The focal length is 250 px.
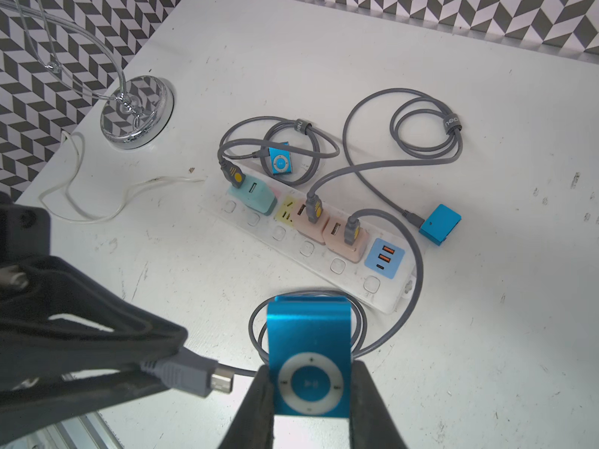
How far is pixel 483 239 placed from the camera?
301 millimetres

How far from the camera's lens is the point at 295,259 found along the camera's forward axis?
0.311 m

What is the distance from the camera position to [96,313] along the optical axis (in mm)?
105

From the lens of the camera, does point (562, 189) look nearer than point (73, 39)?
Yes

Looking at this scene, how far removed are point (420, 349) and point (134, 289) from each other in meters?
0.387

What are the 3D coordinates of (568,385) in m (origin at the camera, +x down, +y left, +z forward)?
(0.144, -0.257, 0.240)

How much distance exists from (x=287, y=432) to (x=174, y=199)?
342 mm

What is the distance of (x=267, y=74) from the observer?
0.470 metres

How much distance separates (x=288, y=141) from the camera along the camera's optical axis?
15.94 inches

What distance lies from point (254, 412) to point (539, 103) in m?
0.488

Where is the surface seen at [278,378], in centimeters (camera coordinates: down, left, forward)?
(5.2, 0.7, 8.8)

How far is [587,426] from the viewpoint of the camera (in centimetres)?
22.7

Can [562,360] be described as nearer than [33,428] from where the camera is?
No

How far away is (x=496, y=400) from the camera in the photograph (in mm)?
245

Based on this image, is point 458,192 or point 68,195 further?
point 68,195

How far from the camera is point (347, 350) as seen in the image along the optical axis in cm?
8.9

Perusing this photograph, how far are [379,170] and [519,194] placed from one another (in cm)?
16.5
